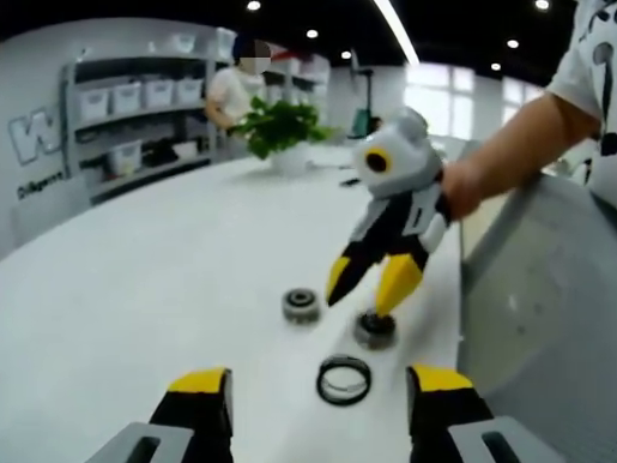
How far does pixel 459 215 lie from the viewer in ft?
0.829

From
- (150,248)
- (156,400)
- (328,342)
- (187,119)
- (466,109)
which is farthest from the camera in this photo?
(466,109)

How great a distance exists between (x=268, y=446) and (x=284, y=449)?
0.011m

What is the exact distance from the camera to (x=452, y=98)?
3.687 metres

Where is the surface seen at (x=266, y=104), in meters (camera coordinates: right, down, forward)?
(-0.161, -0.486, 0.883)

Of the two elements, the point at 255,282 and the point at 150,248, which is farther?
the point at 150,248

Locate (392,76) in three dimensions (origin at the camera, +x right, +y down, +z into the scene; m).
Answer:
(1.554, -2.995, 4.027)

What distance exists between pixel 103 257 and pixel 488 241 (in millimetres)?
689

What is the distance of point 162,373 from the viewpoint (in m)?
0.182

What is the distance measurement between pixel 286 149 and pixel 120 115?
174.7 cm

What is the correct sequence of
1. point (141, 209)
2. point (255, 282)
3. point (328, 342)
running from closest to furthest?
1. point (328, 342)
2. point (255, 282)
3. point (141, 209)

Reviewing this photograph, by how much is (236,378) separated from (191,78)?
3.088 metres

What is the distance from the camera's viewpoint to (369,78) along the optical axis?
197.3cm

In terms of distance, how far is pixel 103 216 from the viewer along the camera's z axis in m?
0.644

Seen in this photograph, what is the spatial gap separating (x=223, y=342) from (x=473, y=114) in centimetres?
510.3

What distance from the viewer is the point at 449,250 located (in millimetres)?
397

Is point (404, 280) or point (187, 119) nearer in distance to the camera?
point (404, 280)

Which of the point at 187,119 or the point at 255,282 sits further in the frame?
the point at 187,119

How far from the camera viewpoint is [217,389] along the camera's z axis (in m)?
0.080

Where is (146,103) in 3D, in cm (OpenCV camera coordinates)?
(-140.0, -113.9, 168.8)

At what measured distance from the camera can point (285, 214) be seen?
556 millimetres

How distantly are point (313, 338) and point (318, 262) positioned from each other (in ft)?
0.487

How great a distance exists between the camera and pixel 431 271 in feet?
1.104
